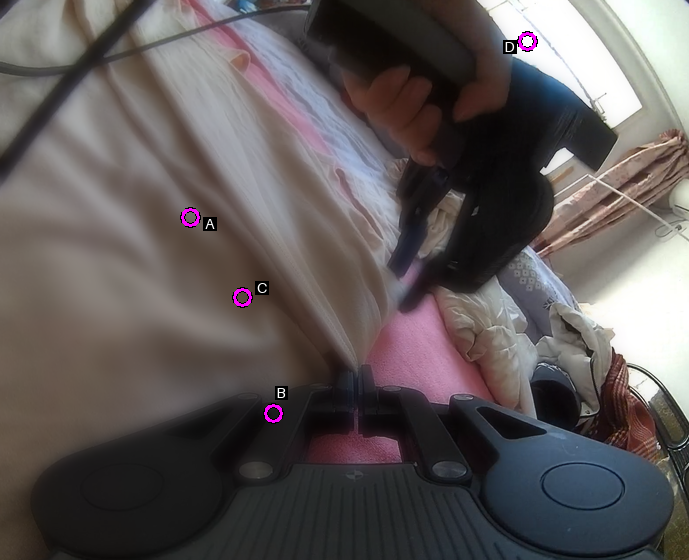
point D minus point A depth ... 1.719 meters.
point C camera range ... 0.125 meters.
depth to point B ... 0.077 meters.
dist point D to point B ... 3.099 meters.
